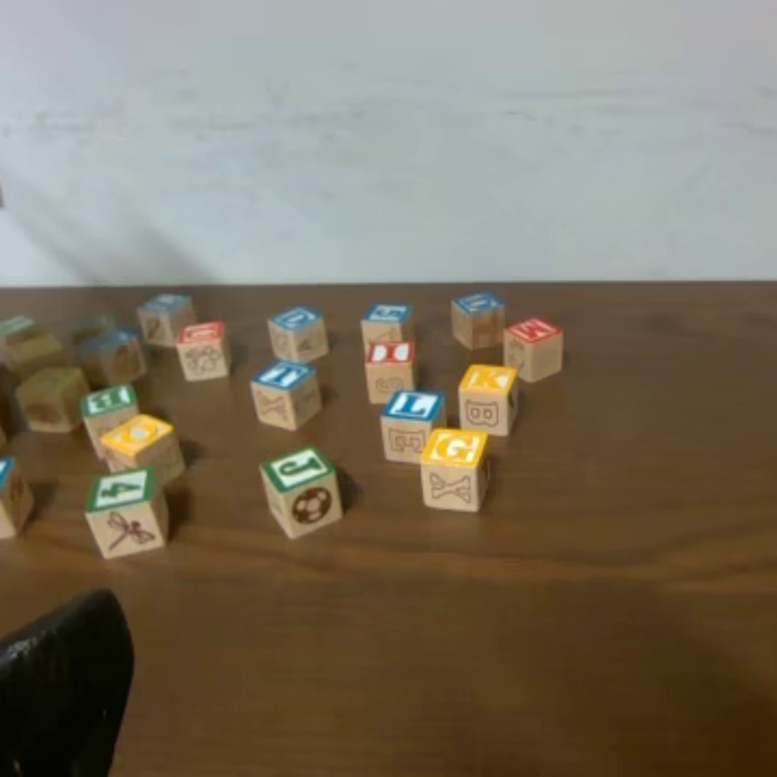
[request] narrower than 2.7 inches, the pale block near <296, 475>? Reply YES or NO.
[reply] YES
